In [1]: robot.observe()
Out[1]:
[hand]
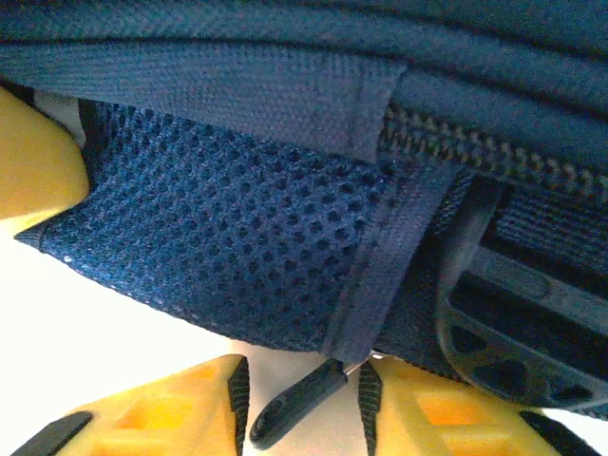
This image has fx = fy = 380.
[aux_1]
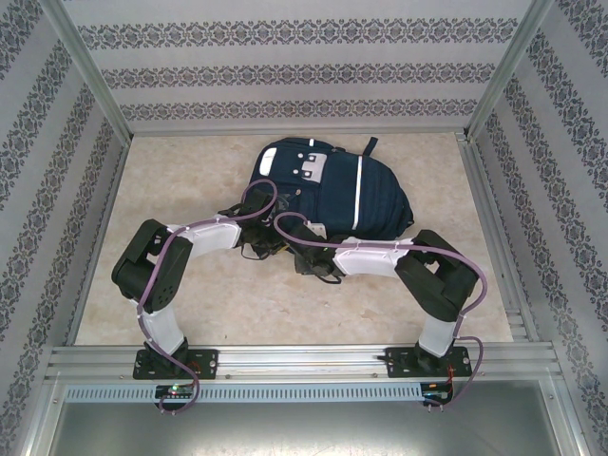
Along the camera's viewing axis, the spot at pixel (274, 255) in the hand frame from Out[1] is 69 mm out.
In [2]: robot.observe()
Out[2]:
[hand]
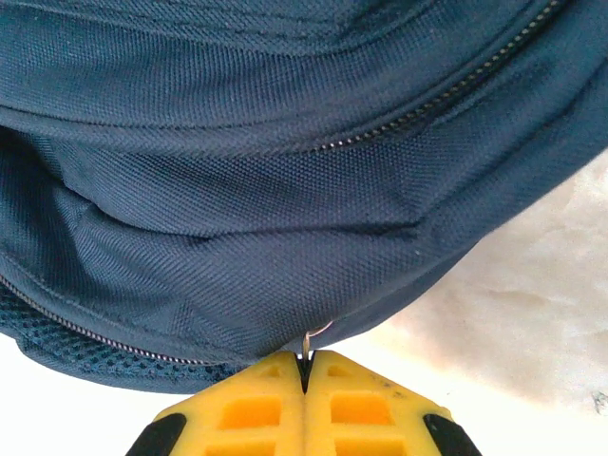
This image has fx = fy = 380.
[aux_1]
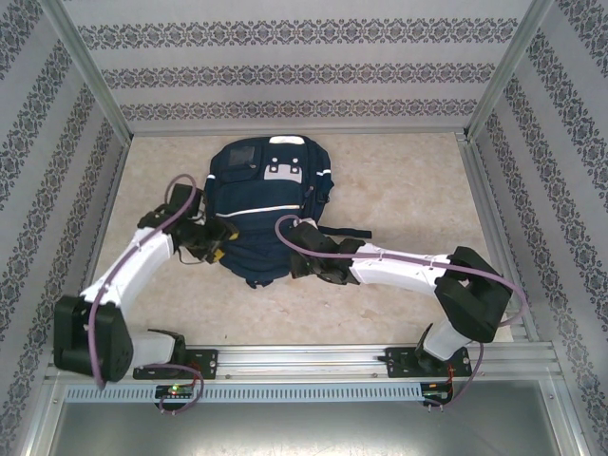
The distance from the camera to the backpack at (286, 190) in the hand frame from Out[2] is 95 mm.
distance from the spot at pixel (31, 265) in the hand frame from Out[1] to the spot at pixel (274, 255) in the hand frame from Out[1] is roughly 85 mm
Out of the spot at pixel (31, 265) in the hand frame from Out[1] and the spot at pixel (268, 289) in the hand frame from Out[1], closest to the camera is the spot at pixel (268, 289) in the hand frame from Out[1].
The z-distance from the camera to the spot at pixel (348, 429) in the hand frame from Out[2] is 59 mm.
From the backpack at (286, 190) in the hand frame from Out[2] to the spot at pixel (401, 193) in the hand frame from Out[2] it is 30 mm.
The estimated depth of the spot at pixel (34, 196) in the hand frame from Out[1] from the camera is 69 mm.
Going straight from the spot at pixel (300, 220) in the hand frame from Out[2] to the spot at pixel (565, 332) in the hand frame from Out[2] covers 116 mm.
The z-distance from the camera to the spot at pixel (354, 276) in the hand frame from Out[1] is 65 mm.
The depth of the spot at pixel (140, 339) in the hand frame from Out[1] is 105 mm.
